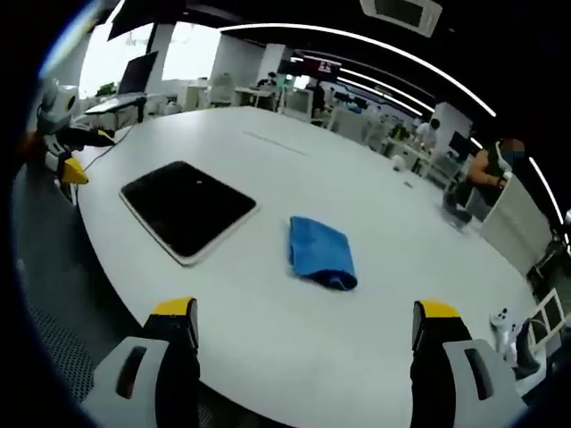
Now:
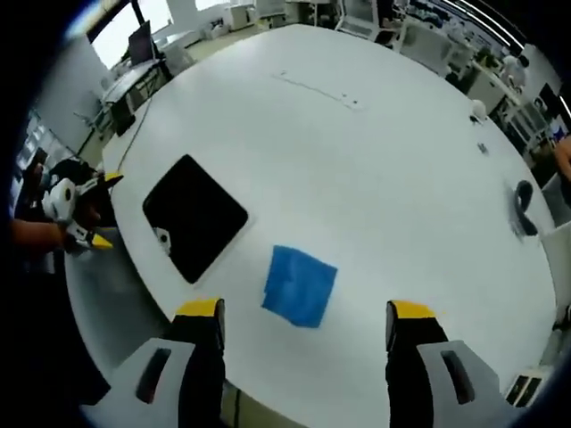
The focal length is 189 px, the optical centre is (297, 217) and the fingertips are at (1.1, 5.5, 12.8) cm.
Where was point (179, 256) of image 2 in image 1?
[173, 234]
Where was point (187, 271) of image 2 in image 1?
[182, 247]
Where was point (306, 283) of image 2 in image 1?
[328, 244]
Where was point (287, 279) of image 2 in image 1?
[311, 240]
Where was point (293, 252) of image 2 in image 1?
[309, 221]
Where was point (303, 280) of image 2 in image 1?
[325, 241]
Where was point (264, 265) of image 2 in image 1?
[281, 235]
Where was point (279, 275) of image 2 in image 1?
[302, 237]
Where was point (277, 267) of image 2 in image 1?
[298, 231]
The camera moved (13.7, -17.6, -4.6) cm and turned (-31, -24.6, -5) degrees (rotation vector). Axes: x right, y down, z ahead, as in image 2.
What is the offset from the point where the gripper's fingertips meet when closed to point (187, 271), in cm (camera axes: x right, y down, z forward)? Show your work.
Match in image 1: (182, 247)
Lens distortion: noticeable, but triangulation still works here
With the camera's turn undone = (182, 247) rotated by (31, 24.6, 5) degrees = (274, 136)
Shift in y = 136 - 271 = -135 px
Pixels from centre = 136 - 217 = -81 px
Depth = (focal length * move down - pixels from centre * move ahead) / shift = (189 * (-17.6) - (-81) * (-4.6)) / (-135) = (-3326.4 - 372.6) / (-135) = -3699 / (-135) = 27.4 cm
Right of the camera ≈ -18.8 cm
Down from the camera ≈ 9.2 cm
Offset = (right, down, depth) - fingertips = (-18.8, 9.2, 27.4) - (1.1, 5.5, 12.8) = (-19.9, 3.7, 14.6) cm
If I closed now, would that point be between the fingertips? no
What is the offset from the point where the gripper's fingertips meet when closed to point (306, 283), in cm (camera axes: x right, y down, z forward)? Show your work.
Match in image 1: (328, 244)
Lens distortion: small
With the camera's turn undone = (328, 244) rotated by (31, 24.6, 5) degrees = (435, 138)
Shift in y = 138 - 283 = -145 px
Pixels from centre = 138 - 217 = -79 px
Depth = (focal length * move down - pixels from centre * move ahead) / shift = (189 * (-17.6) - (-79) * (-4.6)) / (-145) = (-3326.4 - 363.4) / (-145) = -3689.8 / (-145) = 25.4 cm
Right of the camera ≈ 1.3 cm
Down from the camera ≈ 9.2 cm
Offset = (right, down, depth) - fingertips = (1.3, 9.2, 25.4) - (1.1, 5.5, 12.8) = (0.2, 3.7, 12.6) cm
If I closed now, would that point be between the fingertips? no
